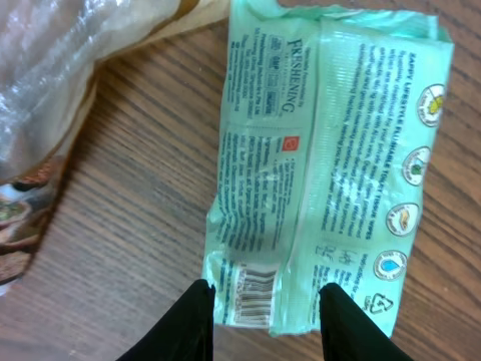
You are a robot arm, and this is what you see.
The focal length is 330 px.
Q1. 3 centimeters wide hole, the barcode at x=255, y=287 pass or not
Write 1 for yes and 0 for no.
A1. 1

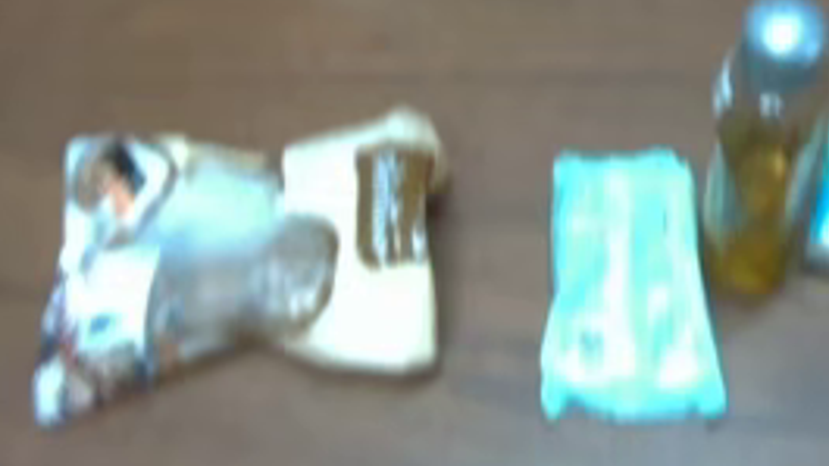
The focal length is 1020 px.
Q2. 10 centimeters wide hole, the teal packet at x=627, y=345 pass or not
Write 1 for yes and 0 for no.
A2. 1

